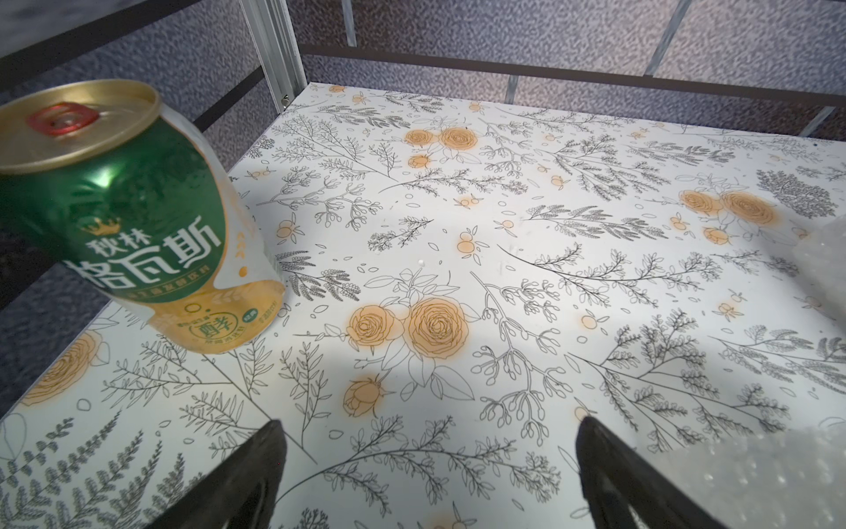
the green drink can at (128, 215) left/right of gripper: left
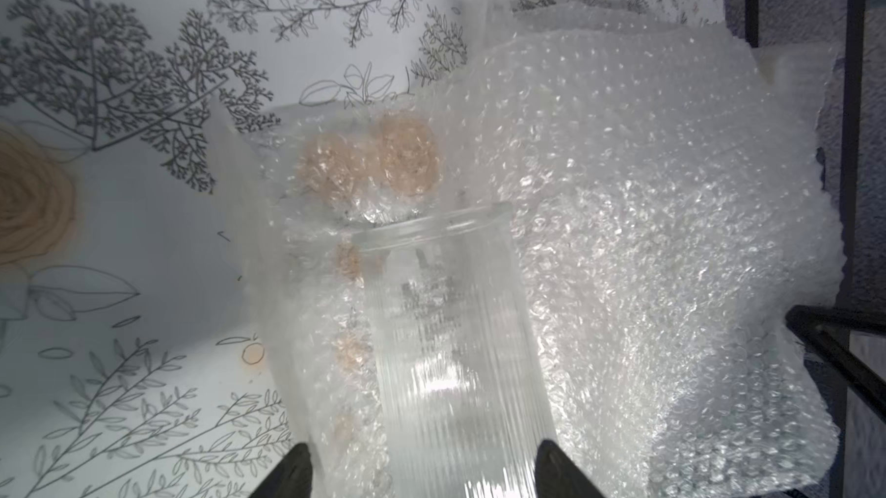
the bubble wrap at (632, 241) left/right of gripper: right
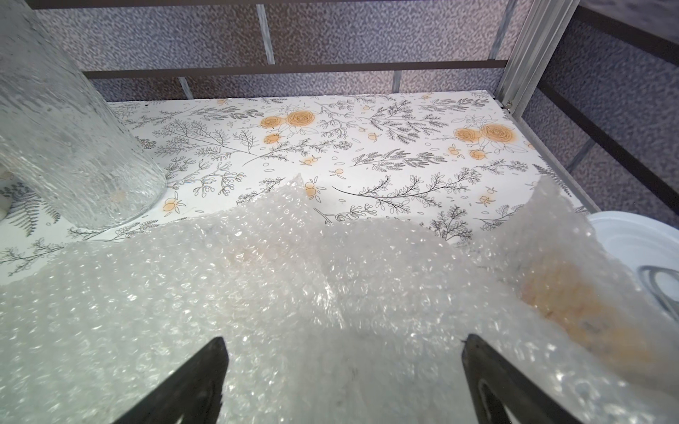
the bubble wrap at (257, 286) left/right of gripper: left
